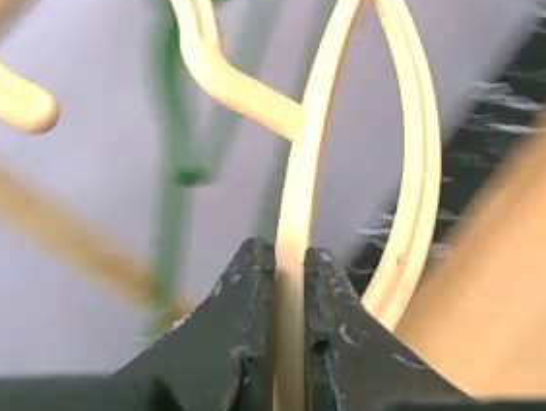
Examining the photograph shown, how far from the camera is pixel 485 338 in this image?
739mm

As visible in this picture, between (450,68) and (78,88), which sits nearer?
(78,88)

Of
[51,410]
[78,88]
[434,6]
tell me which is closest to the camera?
[51,410]

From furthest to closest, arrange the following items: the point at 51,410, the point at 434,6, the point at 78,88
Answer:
the point at 434,6, the point at 78,88, the point at 51,410

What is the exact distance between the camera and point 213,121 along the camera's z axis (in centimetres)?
76.7

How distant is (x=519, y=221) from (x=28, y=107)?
0.72 metres

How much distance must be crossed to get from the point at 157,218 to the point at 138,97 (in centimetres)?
12.8

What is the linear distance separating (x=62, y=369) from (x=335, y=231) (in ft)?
1.12

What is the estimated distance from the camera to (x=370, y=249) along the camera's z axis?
0.91 m

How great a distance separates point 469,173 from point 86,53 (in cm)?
45.2

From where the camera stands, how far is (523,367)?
698 millimetres

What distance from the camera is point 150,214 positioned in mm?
768

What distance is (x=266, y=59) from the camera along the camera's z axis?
773 mm

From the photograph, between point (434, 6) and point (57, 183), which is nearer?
point (57, 183)

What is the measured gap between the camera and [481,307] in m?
0.76

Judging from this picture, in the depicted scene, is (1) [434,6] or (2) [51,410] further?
(1) [434,6]

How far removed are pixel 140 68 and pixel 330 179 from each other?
0.27m

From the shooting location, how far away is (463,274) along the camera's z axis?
78.7cm

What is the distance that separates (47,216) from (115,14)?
1.052 feet

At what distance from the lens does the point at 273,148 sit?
2.680 feet

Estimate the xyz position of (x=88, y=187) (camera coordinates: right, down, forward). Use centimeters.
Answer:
(-17.4, -1.8, 72.2)

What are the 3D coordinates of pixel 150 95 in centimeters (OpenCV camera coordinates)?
(-11.7, -10.5, 72.2)

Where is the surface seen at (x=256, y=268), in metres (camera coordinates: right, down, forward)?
(-0.003, 0.010, 0.124)
